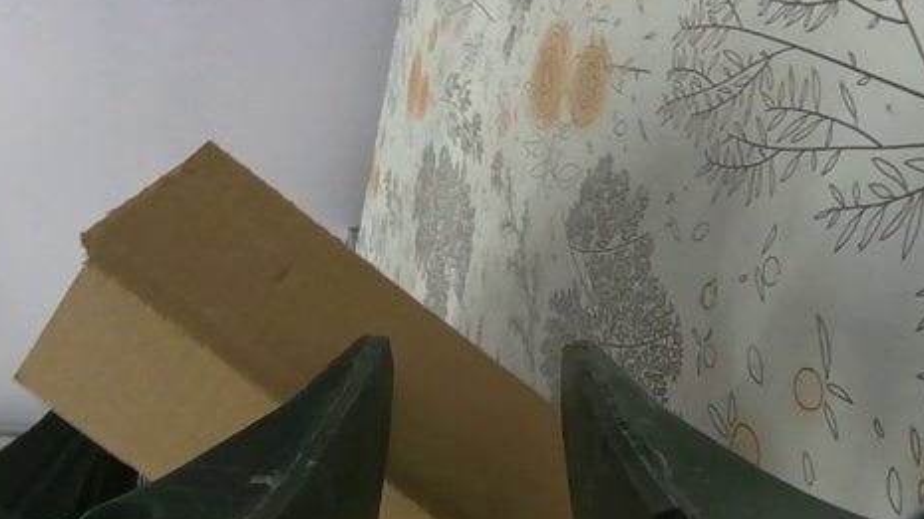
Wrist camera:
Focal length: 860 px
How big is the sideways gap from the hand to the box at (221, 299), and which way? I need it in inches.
Left 1.8 inches.
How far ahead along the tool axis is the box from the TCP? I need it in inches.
Approx. 0.4 inches.
